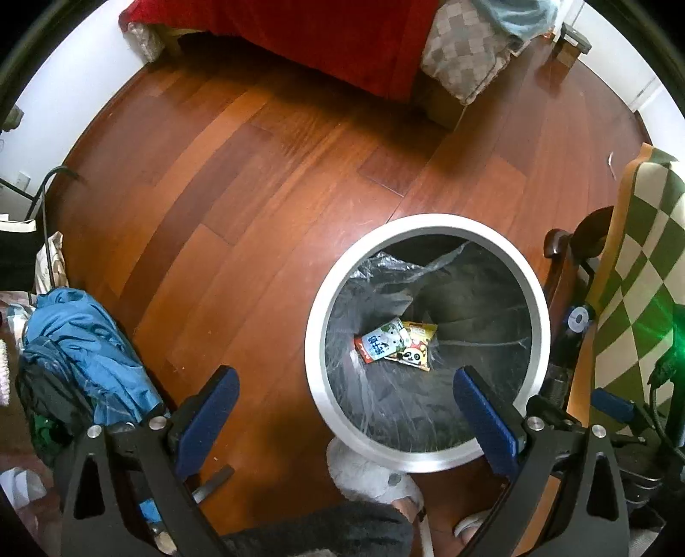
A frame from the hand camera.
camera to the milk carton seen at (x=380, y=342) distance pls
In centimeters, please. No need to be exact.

42

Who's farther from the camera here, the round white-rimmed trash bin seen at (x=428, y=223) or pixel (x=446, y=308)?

pixel (x=446, y=308)

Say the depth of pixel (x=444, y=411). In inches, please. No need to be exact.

11

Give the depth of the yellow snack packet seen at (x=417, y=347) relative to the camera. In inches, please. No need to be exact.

17

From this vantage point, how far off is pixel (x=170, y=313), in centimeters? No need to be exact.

50

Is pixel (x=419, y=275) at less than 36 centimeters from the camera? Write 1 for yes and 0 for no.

1

